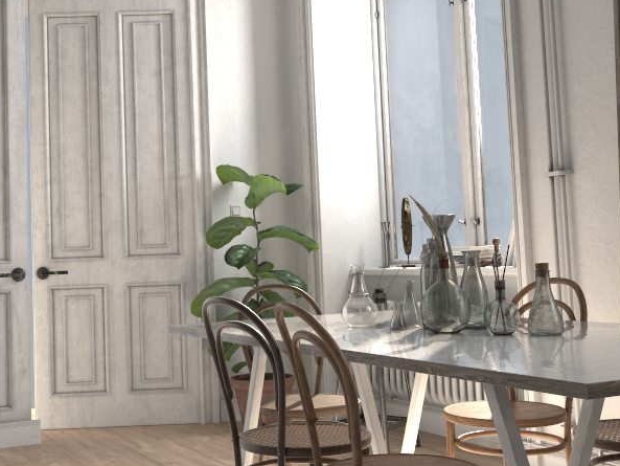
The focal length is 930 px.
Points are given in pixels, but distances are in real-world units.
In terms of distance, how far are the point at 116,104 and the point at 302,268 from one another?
164 centimetres

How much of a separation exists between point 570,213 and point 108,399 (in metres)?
3.18

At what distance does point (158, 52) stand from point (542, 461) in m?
3.42

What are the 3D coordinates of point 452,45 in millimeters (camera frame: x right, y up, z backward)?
(849, 1123, -5592)

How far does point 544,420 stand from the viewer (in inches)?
131

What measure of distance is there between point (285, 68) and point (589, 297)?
2.98m

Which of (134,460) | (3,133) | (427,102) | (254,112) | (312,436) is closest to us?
(312,436)

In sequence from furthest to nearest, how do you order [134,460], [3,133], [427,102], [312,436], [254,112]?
1. [254,112]
2. [427,102]
3. [3,133]
4. [134,460]
5. [312,436]

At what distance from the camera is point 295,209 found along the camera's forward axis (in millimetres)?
6270

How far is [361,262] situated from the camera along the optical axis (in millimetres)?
6125

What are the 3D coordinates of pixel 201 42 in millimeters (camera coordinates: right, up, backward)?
(-712, 1249, -5994)

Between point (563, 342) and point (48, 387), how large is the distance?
4054 mm

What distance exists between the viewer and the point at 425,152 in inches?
231

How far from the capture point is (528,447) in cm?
439

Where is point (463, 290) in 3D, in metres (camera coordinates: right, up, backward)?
(0.50, -0.19, -3.10)

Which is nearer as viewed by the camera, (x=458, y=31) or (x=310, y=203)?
(x=458, y=31)

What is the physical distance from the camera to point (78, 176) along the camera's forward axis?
19.4 feet

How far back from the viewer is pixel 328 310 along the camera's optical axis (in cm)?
599

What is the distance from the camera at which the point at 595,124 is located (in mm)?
3988

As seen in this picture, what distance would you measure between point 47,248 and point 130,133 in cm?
91

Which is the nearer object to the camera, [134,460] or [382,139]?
[134,460]

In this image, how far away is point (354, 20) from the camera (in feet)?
20.3
